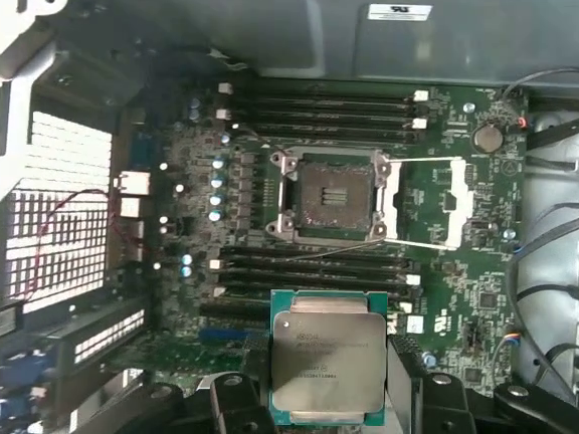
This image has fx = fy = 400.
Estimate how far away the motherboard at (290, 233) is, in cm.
31.5
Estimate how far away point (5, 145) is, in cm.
19.1
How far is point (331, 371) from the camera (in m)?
0.15
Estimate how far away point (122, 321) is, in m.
0.28
